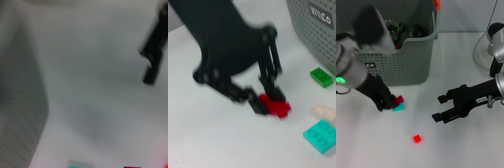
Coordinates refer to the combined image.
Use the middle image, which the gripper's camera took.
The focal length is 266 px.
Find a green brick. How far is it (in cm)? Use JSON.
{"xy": [321, 77], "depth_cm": 37.0}
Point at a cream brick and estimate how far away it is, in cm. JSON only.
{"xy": [324, 113], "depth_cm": 33.0}
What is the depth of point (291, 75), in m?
0.410
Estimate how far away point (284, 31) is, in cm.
50.5
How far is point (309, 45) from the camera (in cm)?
41.0
